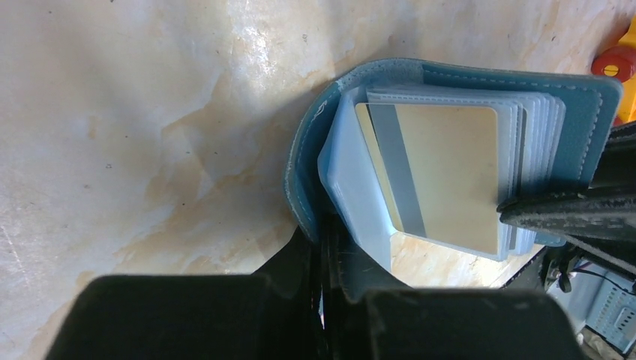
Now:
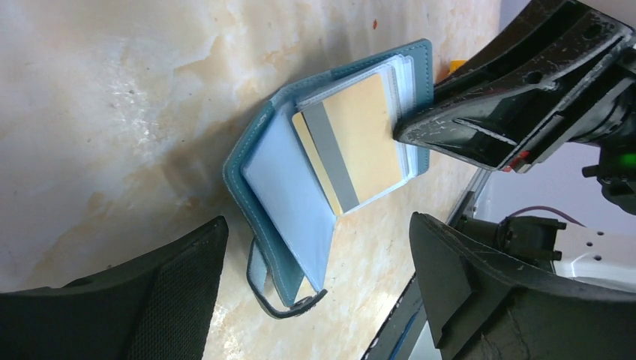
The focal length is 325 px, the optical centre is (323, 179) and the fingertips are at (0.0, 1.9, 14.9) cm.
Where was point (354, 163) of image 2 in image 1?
[426, 198]
